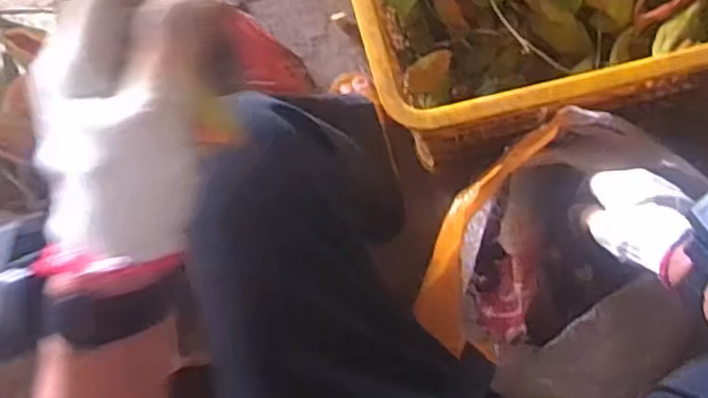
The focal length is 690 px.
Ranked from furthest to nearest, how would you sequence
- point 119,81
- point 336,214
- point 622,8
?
1. point 622,8
2. point 336,214
3. point 119,81

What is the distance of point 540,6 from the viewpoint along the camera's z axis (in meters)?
0.771

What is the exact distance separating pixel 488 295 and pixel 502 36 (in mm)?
307

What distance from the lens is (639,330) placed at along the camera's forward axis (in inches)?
28.03

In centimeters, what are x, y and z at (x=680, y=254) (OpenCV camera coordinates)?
(26.4, 4.6, 52.2)

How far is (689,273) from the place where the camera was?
516 mm

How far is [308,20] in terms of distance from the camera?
3.407ft

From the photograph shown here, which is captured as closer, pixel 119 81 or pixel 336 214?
pixel 119 81

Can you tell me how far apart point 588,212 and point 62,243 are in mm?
449

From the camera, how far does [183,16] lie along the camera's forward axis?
0.327 m

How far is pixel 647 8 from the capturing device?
2.421ft

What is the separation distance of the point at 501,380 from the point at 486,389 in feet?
0.420

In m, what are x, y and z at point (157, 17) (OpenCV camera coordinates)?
(-0.085, -0.082, 0.325)

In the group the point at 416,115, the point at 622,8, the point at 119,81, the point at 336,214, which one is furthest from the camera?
the point at 622,8

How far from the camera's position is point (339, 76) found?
1.007 metres

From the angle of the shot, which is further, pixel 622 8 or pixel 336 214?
pixel 622 8

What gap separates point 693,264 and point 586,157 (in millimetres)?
217

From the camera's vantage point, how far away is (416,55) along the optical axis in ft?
2.652

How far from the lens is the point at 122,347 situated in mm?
393

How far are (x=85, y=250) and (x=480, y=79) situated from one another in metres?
0.542

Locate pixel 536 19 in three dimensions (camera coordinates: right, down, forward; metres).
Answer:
(0.220, -0.215, 0.789)

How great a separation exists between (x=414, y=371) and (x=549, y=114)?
0.325 metres
